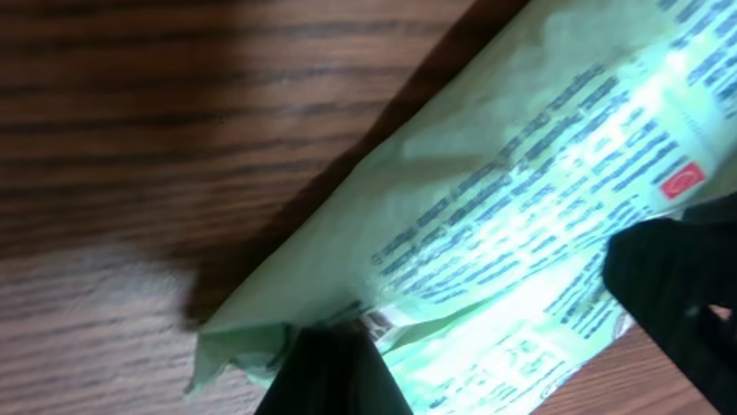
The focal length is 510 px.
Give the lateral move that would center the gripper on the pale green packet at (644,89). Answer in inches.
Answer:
1.6 in to the right.
